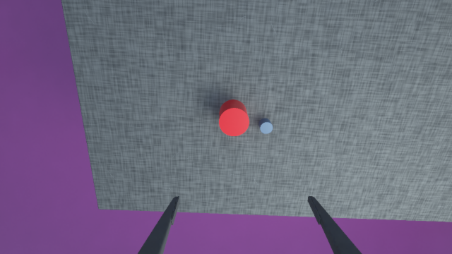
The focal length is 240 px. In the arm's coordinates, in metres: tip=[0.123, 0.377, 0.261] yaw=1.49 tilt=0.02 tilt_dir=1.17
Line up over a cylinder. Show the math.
Cylinder: at (233, 118)
Going straight down, the gripper lands at: (231, 95)
Gap right in the image ≈ 0.002 m
Gap up in the image ≈ -0.025 m
Image right, in the arm's axes = (cos(yaw), sin(yaw)) = (cos(1.49), sin(1.49)) = (0.081, 0.997)
Image up, in the arm's axes = (-sin(yaw), cos(yaw)) = (-0.997, 0.081)
Move = gap right * image right + gap up * image up = 0.002 * (0.081, 0.997) + (-0.025) * (-0.997, 0.081) = (0.025, 0.000) m
Target = tip + move = (0.123, 0.377) + (0.025, 0.000) = (0.148, 0.377) m
Distance to move = sqrt(0.025^2 + 0.000^2) = 0.025 m
Lined up already (within 0.02 m)? 0.025 >= 0.02, so no
